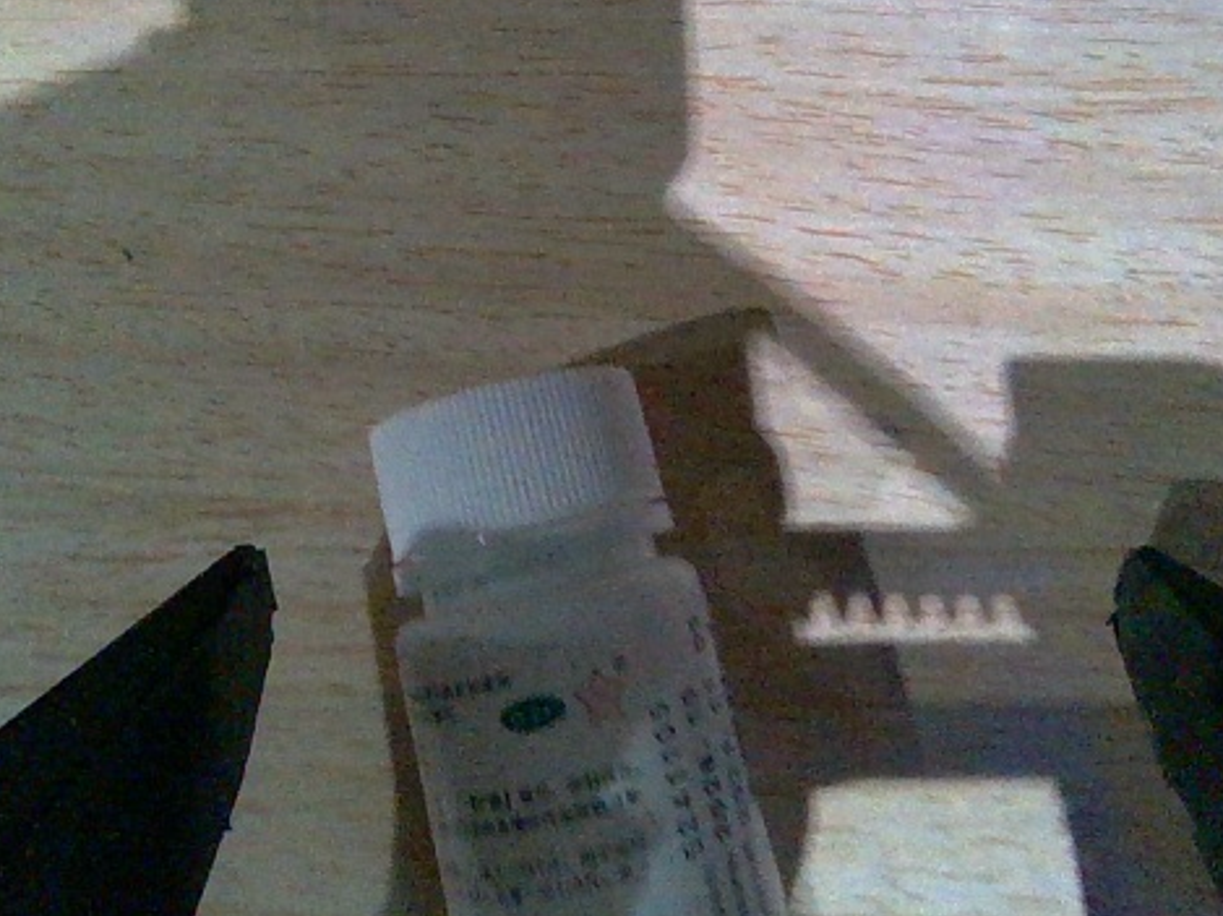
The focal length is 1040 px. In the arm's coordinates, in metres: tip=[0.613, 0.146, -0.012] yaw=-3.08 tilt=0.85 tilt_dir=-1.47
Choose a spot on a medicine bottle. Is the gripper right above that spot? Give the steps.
Medicine bottle: pixel (564, 747)
Going straight down, the gripper lands at: (684, 587)
Error right in the picture ≈ -0.011 m
Error up in the picture ≈ -0.014 m
Picture right, in the arm's axes = (cos(yaw), sin(yaw)) = (cos(-3.08), sin(-3.08)) = (-0.998, -0.062)
Picture up, in the arm's axes = (-sin(yaw), cos(yaw)) = (0.062, -0.998)
Move = error right · picture right + error up · picture up = -0.011 · (-0.998, -0.062) + (-0.014) · (0.062, -0.998) = (0.010, 0.015) m
Target = tip + move = (0.613, 0.146) + (0.010, 0.015) = (0.623, 0.161) m
Length of the move = √(0.010² + 0.015²) = 0.018 m
Lined up (within 0.02 m)? 0.018 < 0.02, so yes
